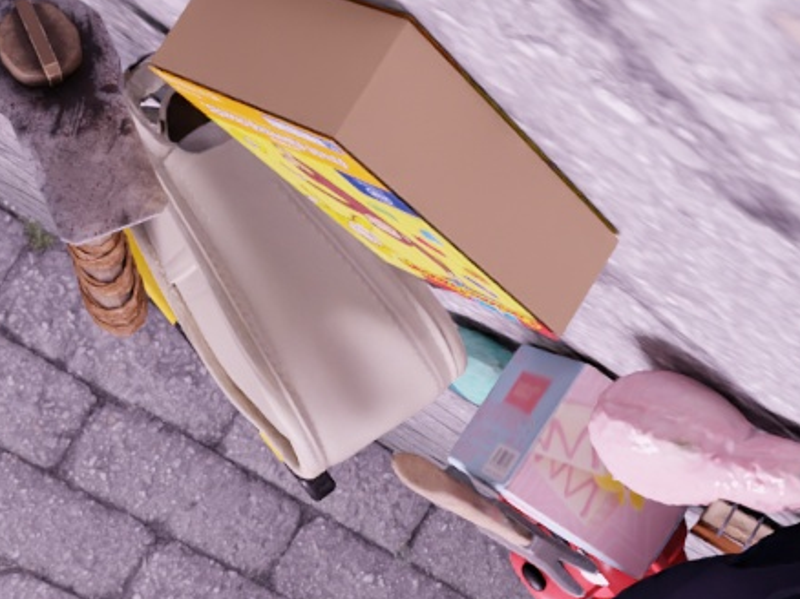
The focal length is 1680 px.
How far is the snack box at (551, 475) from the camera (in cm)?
88.1
